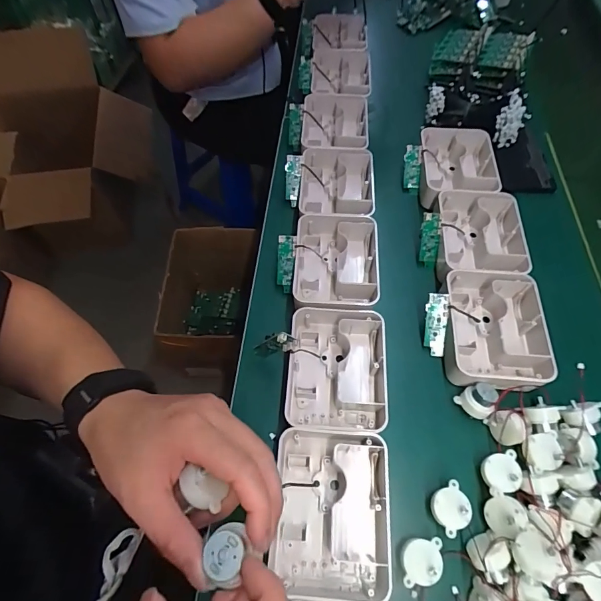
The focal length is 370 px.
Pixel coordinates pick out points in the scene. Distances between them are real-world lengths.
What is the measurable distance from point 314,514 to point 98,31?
1.87m

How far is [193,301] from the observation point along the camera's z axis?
1.18 meters

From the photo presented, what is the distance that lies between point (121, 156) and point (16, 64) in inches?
18.70

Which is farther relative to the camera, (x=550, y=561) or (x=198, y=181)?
(x=198, y=181)

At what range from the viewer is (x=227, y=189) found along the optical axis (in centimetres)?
132.7

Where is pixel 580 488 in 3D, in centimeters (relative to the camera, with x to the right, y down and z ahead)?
(24.8, 16.7, 33.0)

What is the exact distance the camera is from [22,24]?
46.25 inches

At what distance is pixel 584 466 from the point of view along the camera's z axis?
1.138 feet

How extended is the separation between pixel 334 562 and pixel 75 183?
1153 millimetres

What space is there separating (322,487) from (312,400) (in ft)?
0.27

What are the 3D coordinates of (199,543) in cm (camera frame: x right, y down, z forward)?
(-5.8, 13.8, 21.3)

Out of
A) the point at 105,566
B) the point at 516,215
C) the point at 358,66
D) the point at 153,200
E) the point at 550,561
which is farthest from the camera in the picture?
the point at 153,200

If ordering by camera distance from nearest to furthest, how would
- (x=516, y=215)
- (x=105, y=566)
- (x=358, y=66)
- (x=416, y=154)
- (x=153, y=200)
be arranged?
(x=105, y=566) < (x=516, y=215) < (x=416, y=154) < (x=358, y=66) < (x=153, y=200)

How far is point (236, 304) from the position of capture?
1.14 meters

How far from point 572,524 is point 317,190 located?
461mm

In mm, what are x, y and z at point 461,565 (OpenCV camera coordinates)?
(141, 233, 328)

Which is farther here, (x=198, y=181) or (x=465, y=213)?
(x=198, y=181)

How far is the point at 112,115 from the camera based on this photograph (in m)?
1.25

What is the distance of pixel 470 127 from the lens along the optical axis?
1.843 ft

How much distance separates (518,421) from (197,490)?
0.996 ft

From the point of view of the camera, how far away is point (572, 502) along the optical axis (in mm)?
322

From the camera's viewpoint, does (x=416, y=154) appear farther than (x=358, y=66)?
No

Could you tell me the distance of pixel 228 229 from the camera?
1033 mm
